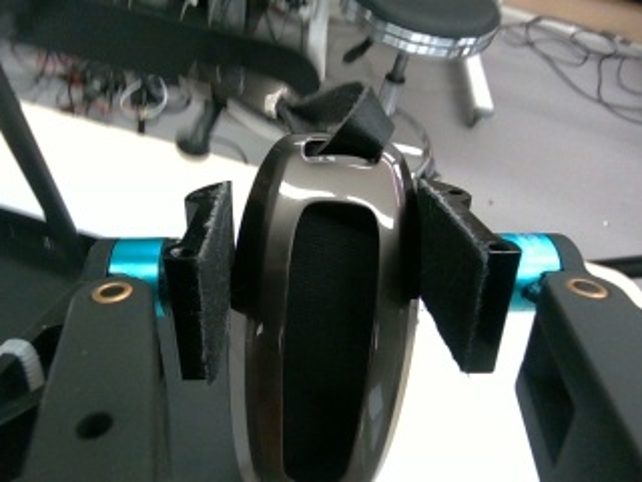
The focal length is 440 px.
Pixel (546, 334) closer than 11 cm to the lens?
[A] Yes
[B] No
A
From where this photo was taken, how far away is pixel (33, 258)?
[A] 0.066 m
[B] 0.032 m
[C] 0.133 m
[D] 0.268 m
D
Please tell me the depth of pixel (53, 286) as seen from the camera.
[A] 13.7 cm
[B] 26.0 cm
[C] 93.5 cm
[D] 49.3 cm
B
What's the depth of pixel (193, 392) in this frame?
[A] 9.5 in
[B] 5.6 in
A
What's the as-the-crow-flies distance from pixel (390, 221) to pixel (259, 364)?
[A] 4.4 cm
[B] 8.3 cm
A
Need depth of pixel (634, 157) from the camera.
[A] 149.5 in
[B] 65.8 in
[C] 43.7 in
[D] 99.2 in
B
